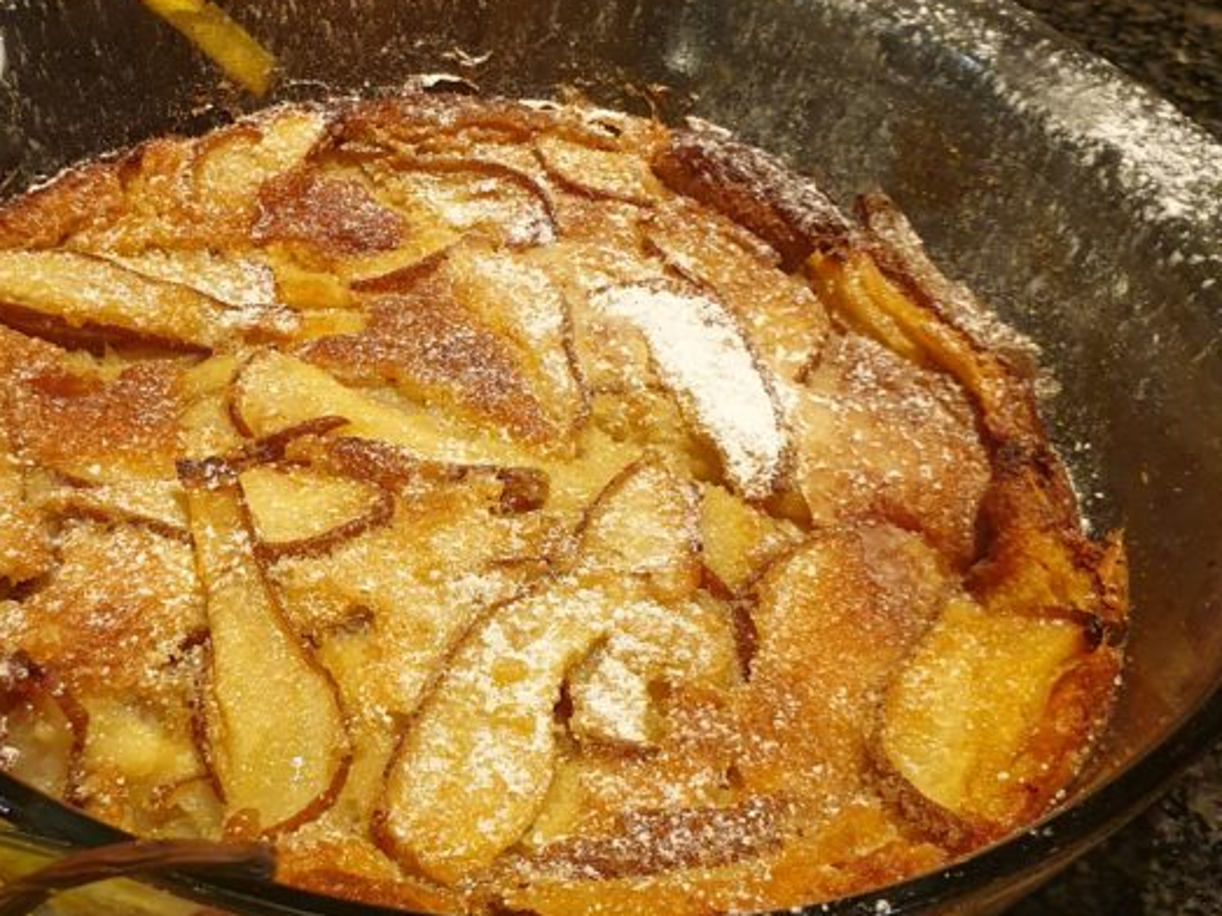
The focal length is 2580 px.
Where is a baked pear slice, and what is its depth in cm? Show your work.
Location: (524, 683)
Edge pixels: (405, 861), (671, 477)
Apparent size = sqrt((671 - 405)^2 + (861 - 477)^2) = 467 px
Real size ≈ 7.3 cm
Distance from the camera = focal length * real size / apparent size = 2580 * 7.3 / 467 = 40.3 cm
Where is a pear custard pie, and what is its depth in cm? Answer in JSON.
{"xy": [477, 519], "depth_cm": 43.4}
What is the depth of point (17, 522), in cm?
43.4
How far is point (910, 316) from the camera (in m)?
0.48
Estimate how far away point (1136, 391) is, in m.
0.46
